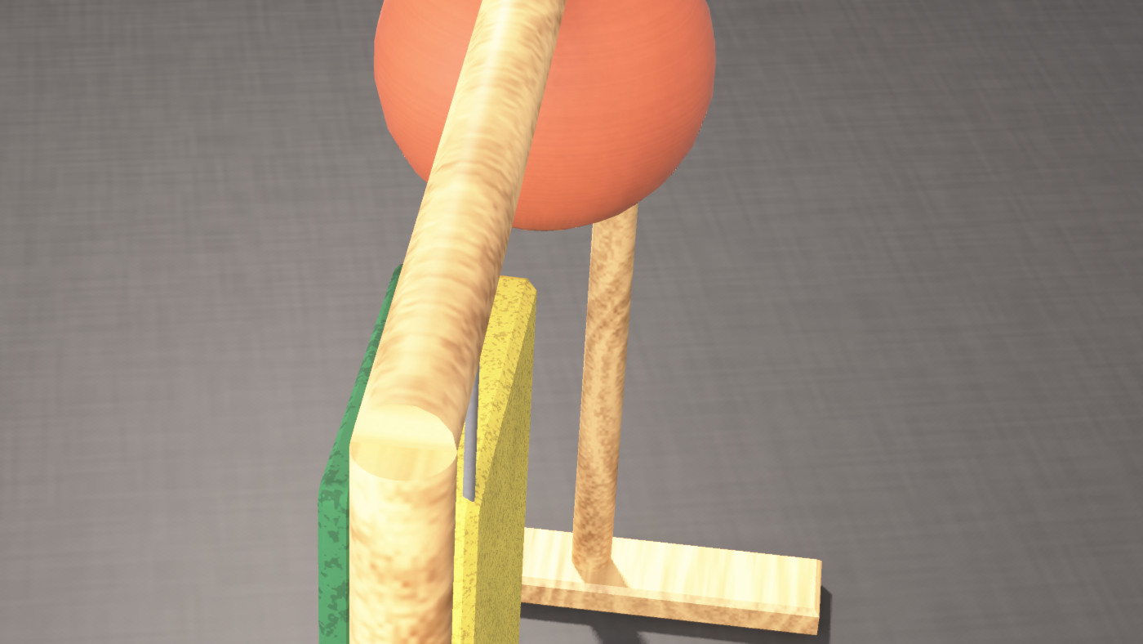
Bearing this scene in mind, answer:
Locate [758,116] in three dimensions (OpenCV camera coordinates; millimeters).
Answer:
(86, -94, 1168)

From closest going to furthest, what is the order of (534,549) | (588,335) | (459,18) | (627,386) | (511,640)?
1. (459,18)
2. (511,640)
3. (588,335)
4. (534,549)
5. (627,386)

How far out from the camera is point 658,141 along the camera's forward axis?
0.48 meters

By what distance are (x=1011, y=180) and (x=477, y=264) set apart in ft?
2.65

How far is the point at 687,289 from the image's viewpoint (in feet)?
3.44

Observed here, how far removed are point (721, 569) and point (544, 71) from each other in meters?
0.50

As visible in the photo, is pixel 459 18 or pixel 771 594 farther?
pixel 771 594

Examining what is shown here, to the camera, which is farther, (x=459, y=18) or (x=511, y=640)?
(x=511, y=640)

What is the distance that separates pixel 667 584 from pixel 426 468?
1.845ft

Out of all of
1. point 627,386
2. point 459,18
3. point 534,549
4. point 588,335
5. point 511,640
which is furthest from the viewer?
point 627,386

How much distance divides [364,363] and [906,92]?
77.5 centimetres

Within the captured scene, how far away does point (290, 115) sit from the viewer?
3.766ft

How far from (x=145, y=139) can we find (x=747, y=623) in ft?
1.30

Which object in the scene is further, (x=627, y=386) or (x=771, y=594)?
(x=627, y=386)

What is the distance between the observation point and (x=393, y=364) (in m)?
0.33

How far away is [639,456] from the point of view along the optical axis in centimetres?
95.7

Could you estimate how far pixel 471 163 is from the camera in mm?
372

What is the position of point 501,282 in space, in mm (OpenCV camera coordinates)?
(-13, -7, 473)

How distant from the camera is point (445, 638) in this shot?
34.2 cm

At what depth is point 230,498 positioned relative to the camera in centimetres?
92.4

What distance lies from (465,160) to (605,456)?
0.49 metres

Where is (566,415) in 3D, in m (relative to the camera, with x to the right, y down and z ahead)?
(-0.002, 0.036, 0.975)

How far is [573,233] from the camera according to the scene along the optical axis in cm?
108.0
